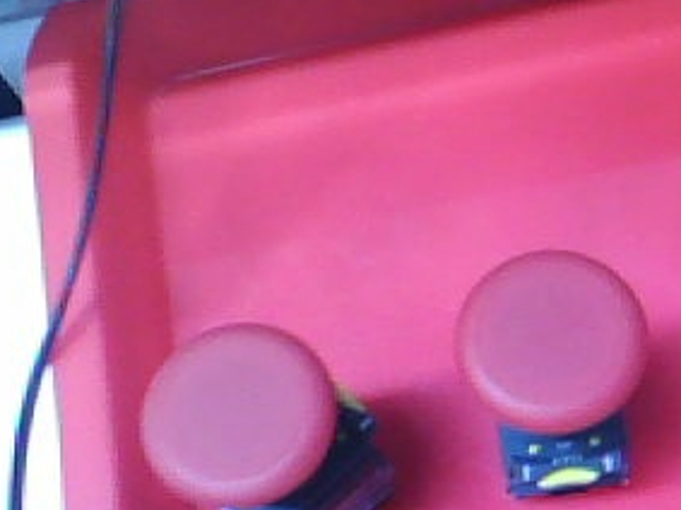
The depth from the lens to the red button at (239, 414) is 0.231 m.
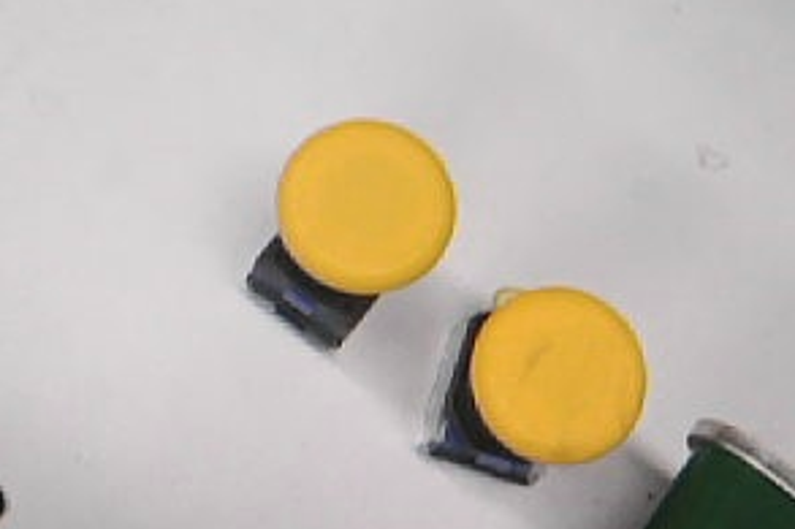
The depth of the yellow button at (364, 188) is 0.279 m.
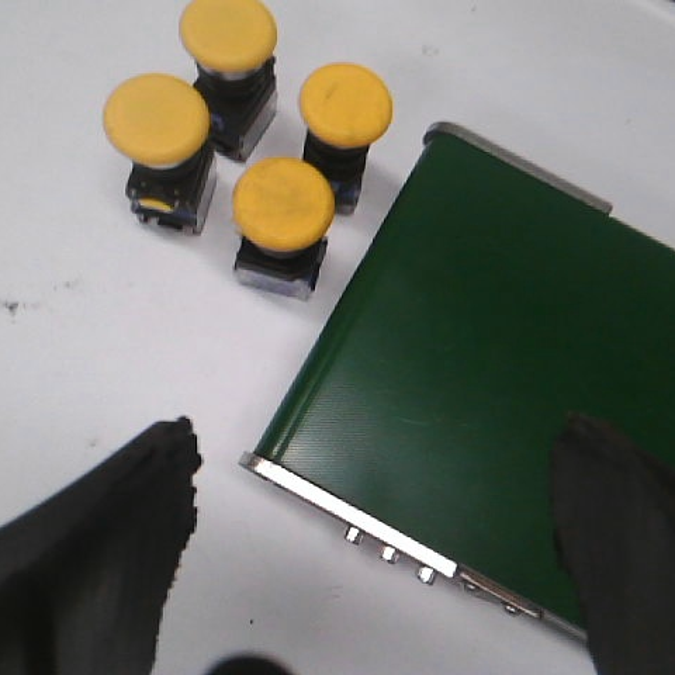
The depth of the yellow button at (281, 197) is 0.257 m.
